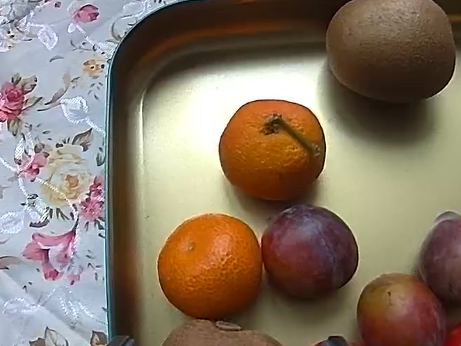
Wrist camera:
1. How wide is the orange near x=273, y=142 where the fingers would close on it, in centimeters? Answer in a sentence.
The width of the orange near x=273, y=142 is 4.2 centimeters.
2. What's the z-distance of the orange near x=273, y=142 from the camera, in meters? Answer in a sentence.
From the viewpoint of this photo, the orange near x=273, y=142 is 0.198 meters away.
